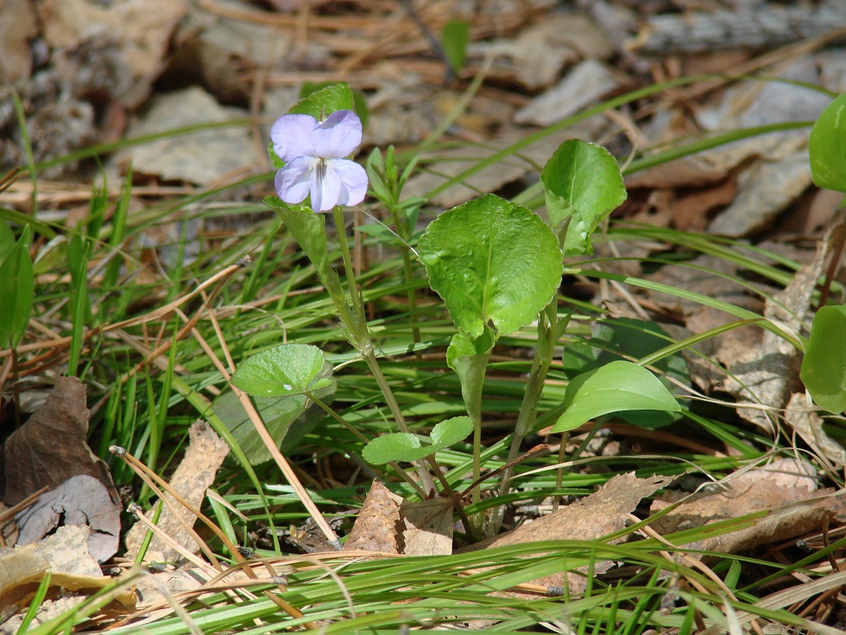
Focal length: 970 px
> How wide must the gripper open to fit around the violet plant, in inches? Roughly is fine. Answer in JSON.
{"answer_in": 4}
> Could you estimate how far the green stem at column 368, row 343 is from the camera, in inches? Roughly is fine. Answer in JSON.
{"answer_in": 8}
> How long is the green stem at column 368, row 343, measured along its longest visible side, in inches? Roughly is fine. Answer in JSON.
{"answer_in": 2}
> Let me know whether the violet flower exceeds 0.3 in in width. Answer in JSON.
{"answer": true}
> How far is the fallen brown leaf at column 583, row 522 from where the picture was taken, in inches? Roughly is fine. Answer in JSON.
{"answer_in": 8}
